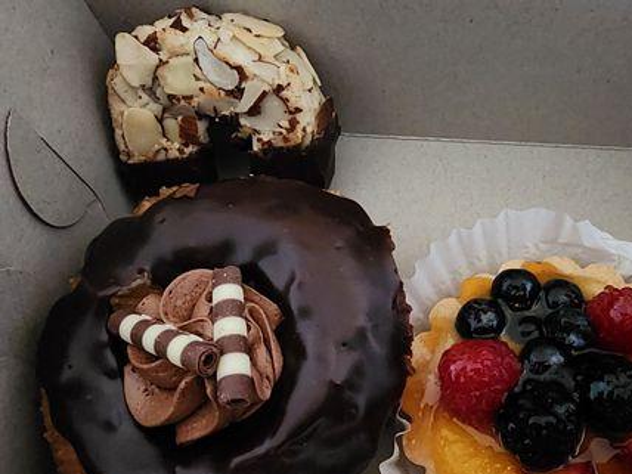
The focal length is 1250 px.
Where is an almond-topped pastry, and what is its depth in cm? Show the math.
Pixel: (210, 93)
Edges: (107, 84), (337, 120)
Apparent size = √((337 - 107)² + (120 - 84)²) = 233 px
Real size ≈ 6.6 cm
Distance from the camera = focal length × real size / apparent size = 1250 × 6.6 / 233 = 35.4 cm
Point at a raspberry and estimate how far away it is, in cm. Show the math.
Pixel: (477, 380)
Edges: (461, 421), (493, 340)
Apparent size = √((493 - 461)² + (421 - 340)²) = 87 px
Real size ≈ 2.2 cm
Distance from the camera = focal length × real size / apparent size = 1250 × 2.2 / 87 = 31.6 cm
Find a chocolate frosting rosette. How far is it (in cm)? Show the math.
Pixel: (182, 384)
Edges: (152, 426), (242, 285)
Apparent size = √((242 - 152)² + (426 - 285)²) = 167 px
Real size ≈ 3.9 cm
Distance from the camera = focal length × real size / apparent size = 1250 × 3.9 / 167 = 29.2 cm
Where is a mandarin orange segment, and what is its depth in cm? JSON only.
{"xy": [471, 464], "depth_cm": 31.3}
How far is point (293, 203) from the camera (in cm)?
31.4
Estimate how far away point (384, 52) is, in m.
0.375
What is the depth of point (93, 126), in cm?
35.8
